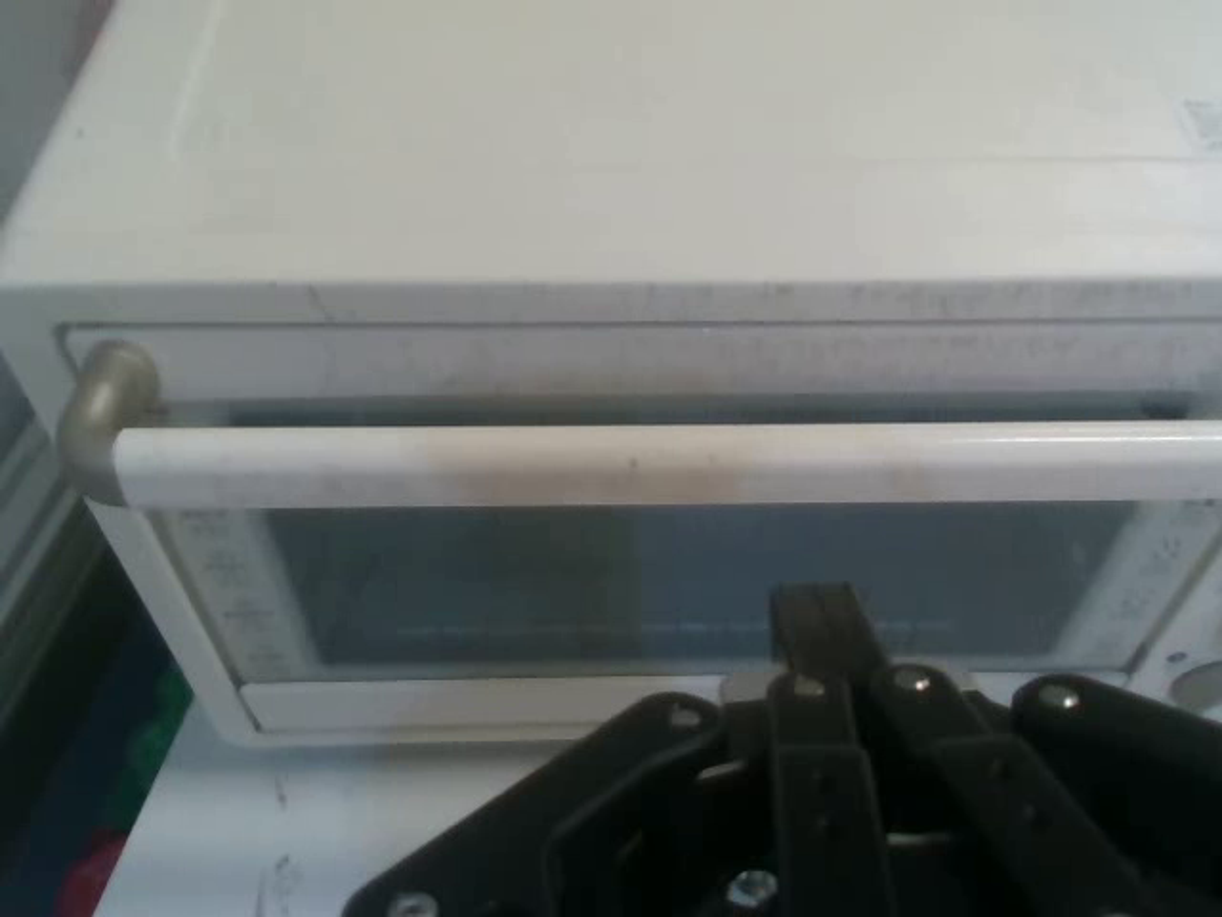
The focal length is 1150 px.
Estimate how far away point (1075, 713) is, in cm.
13.5
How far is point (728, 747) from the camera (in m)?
0.13
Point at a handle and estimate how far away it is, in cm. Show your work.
Location: (652, 465)
Edges: (61, 421), (1179, 500)
Size in pixels = √((1179 - 61)² + (500 - 421)²) = 1121 px
Real size ≈ 31.5 cm
Depth = focal length · real size / size in pixels = 1150 · 31.5 / 1121 = 32.3 cm
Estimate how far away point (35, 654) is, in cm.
64.2
